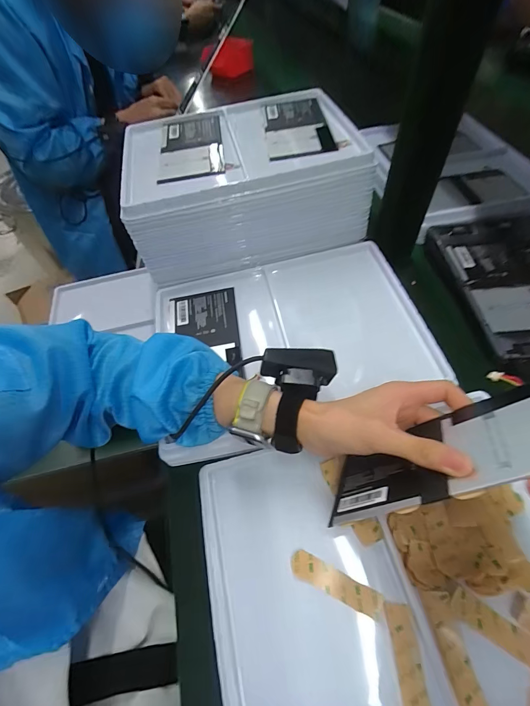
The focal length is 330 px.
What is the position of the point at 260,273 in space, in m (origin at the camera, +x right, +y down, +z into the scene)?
(-0.007, -0.115, 0.482)

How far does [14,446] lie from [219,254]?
0.331m

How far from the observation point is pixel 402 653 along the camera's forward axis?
262mm

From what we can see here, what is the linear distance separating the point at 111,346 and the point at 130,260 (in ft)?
2.561

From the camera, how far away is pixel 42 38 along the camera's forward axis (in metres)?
0.709

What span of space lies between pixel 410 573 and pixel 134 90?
4.592 feet

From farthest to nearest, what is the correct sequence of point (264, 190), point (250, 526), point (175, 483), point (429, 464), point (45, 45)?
point (175, 483) → point (45, 45) → point (264, 190) → point (250, 526) → point (429, 464)

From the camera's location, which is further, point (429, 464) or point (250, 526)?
point (250, 526)

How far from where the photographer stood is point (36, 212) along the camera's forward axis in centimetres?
93.2

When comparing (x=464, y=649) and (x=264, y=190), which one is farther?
(x=264, y=190)

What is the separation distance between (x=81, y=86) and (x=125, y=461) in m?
1.001

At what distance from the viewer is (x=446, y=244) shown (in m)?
0.505

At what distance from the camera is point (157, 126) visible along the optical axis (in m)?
0.559

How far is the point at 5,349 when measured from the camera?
29.6cm

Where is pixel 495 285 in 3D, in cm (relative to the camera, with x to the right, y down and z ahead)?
(31.1, -9.2, 45.0)

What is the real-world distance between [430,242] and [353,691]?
556mm

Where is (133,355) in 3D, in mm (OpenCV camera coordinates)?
(-130, 2, 330)

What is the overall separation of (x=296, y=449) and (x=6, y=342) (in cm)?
27.9

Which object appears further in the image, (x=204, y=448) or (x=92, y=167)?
(x=92, y=167)

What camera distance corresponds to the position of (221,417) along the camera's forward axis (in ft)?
1.042

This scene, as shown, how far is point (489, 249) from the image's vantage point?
1.606 feet

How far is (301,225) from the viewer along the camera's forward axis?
461 millimetres

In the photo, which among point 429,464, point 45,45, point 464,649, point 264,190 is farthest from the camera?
point 45,45
